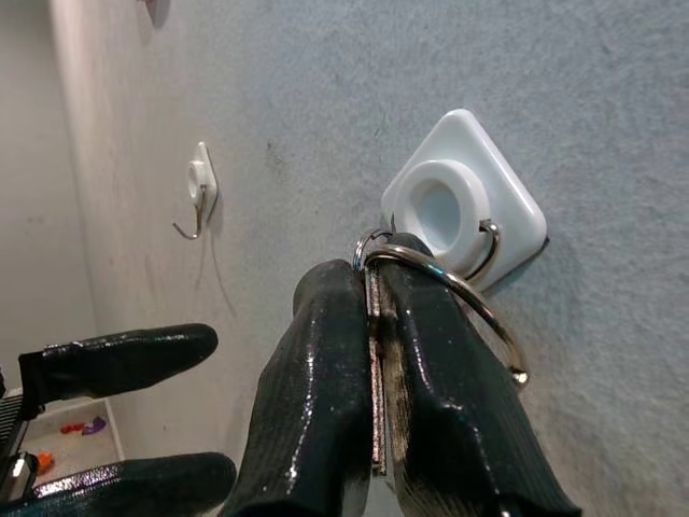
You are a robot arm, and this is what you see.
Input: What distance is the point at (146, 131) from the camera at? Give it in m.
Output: The point at (146, 131) sits about 0.425 metres away.
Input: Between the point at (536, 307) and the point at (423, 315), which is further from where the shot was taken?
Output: It's the point at (536, 307).
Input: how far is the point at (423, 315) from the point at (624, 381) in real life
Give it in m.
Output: About 0.046 metres apart.
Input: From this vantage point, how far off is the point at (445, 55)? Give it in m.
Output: It's about 0.111 metres away.
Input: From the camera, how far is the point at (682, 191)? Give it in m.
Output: Looks like 0.073 metres.
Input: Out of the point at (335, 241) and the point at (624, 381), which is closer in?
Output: Going with the point at (624, 381).
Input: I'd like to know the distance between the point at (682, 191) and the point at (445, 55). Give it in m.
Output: Approximately 0.063 metres.
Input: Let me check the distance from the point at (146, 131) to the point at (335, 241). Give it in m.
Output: Around 0.342 metres, point to point.
